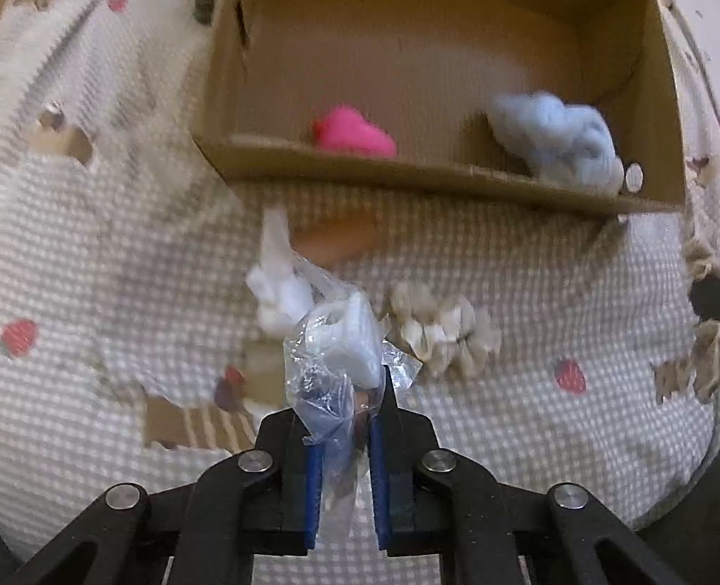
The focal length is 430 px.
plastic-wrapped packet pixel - (x=339, y=348)
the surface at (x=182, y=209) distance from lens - 22 centimeters
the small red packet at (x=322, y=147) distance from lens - Not in frame
